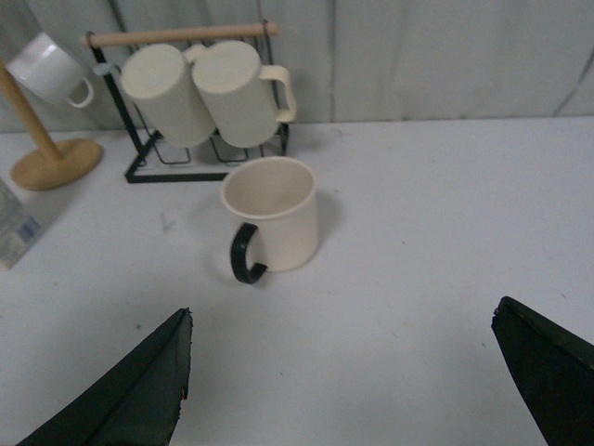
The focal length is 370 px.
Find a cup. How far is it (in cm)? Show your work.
Position in the image: (229, 76)
Opposite edges: (223, 42), (270, 135)
Apparent size = √((270 − 223)² + (135 − 42)²) = 104 px
Actual size ≈ 11.6 cm
Depth = focal length × actual size / apparent size = 370 × 11.6 / 104 = 41.3 cm
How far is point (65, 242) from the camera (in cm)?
44.9
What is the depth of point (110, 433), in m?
0.064
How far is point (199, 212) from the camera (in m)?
0.468
